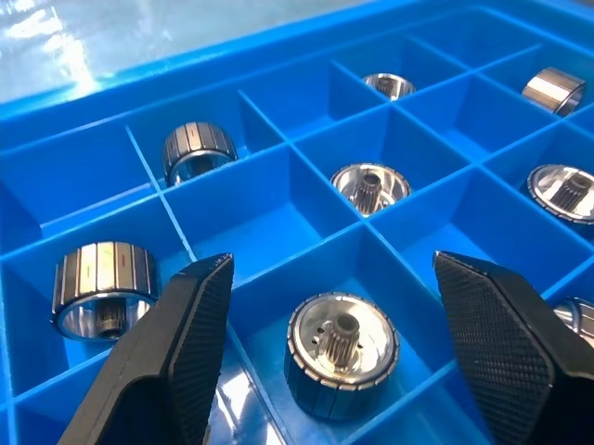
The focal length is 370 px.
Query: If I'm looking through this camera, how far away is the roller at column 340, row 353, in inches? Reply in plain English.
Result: The distance between the lens and the roller at column 340, row 353 is 4.1 inches.
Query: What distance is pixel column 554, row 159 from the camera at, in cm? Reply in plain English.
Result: Looking through the camera, pixel column 554, row 159 is about 16.6 centimeters away.
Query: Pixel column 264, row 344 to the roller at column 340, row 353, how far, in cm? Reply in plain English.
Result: A straight line from pixel column 264, row 344 to the roller at column 340, row 353 would be 3.8 centimeters long.
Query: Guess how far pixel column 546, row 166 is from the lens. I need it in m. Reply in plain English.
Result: The distance between the lens and pixel column 546, row 166 is 0.156 meters.
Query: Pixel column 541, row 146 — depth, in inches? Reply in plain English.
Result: Relative to the camera, pixel column 541, row 146 sits at a depth of 6.4 inches.
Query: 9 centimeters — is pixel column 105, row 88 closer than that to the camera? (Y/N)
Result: N
